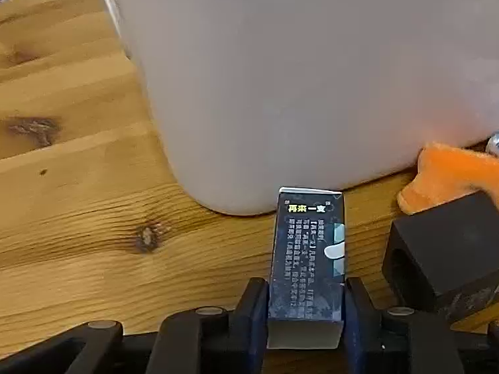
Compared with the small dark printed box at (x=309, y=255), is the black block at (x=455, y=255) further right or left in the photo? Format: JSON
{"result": "right"}
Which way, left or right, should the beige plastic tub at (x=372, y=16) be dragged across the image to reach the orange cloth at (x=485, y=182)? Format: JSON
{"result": "right"}
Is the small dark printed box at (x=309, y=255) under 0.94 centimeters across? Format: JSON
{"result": false}
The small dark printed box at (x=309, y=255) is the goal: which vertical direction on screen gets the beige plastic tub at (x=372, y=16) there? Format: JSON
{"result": "down"}
